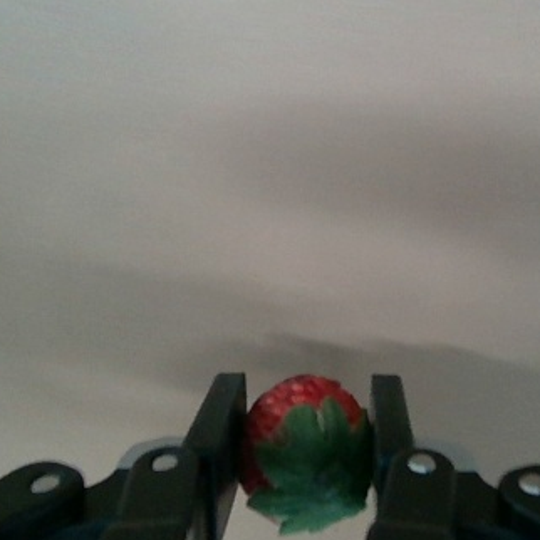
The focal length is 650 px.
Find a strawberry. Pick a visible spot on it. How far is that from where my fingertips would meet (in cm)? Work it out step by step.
Where the fingertips would meet: at (312, 413), depth ≈ 16.4 cm
Strawberry: at (307, 441), depth ≈ 13.4 cm
Forward = object depth − fingertip depth = 13.4 − 16.4 = -3.0 cm
Right of the fingertips ≈ 0.1 cm
Down from the fingertips ≈ -0.5 cm
Total distance = √(forward² + right² + down²) = √((-3.0)² + 0.1² + (-0.5)²) = 3.0 cm
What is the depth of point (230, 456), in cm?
14.0
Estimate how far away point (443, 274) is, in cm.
18.2
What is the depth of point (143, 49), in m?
0.172
